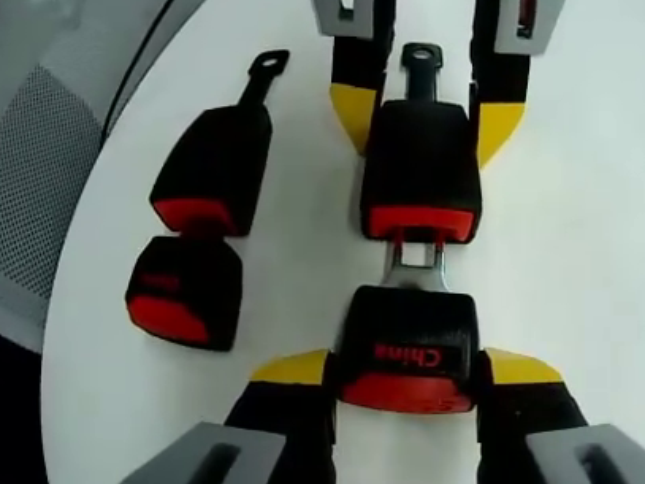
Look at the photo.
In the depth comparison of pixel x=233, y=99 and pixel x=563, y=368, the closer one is pixel x=563, y=368.
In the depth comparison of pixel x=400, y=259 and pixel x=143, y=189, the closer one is pixel x=400, y=259.
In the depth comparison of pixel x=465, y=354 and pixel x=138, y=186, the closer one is pixel x=465, y=354.
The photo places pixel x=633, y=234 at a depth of 12.8 cm.
